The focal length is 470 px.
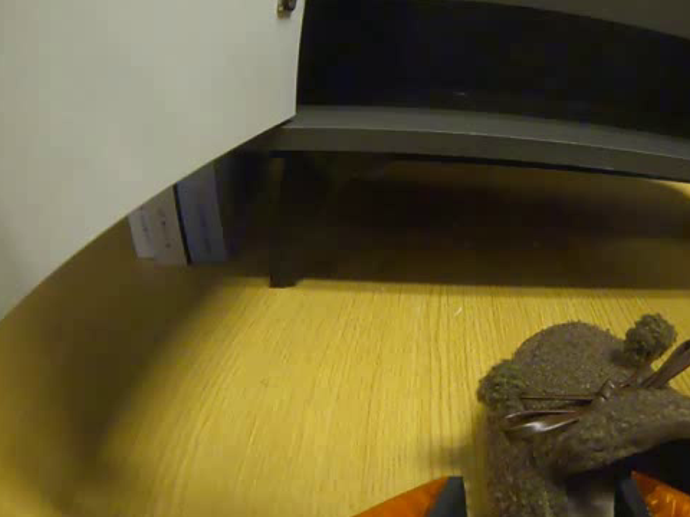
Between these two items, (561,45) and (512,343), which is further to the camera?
(561,45)

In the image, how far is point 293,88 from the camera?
259 mm

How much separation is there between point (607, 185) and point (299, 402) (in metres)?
0.497

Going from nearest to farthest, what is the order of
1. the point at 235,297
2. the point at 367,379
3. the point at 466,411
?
the point at 466,411 → the point at 367,379 → the point at 235,297

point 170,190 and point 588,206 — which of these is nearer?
point 170,190

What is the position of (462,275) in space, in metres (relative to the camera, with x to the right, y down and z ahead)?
(0.087, 0.014, 0.332)

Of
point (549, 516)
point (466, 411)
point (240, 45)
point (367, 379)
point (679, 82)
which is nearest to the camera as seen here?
point (549, 516)

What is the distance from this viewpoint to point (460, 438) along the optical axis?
19.7cm

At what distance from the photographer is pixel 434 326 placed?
0.279 meters

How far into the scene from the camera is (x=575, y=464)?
112 millimetres

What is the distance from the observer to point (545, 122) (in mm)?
290

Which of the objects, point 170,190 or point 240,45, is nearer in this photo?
point 240,45

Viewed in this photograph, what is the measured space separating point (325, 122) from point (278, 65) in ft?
0.166

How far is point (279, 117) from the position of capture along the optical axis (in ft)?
0.810

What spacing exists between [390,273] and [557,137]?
0.163 metres

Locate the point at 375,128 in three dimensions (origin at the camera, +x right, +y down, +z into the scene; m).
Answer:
(0.013, -0.081, 0.249)

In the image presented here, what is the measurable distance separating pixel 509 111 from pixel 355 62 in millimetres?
259

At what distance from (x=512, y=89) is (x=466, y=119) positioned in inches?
9.69

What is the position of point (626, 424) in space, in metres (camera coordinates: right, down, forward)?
(0.078, 0.057, 0.108)

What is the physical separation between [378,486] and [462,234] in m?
0.272

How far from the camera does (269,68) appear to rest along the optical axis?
22.1cm

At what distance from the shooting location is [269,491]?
0.596ft

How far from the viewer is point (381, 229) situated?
1.354 feet
